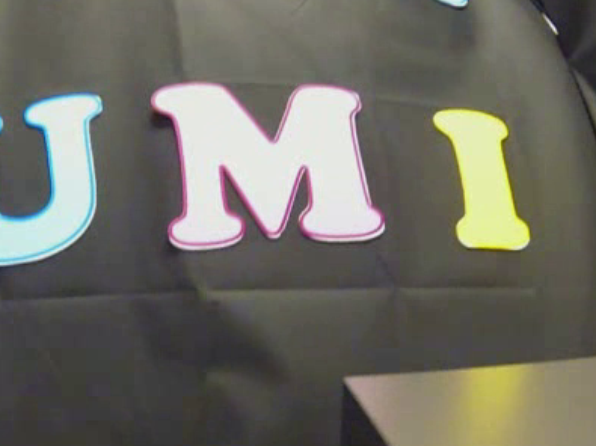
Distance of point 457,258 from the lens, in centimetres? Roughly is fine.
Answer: 76
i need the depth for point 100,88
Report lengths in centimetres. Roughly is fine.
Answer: 70
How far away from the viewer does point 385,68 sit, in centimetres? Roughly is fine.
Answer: 83
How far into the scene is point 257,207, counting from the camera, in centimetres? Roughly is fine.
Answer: 70
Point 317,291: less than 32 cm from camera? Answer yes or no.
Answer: No.
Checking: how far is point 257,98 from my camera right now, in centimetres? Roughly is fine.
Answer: 75
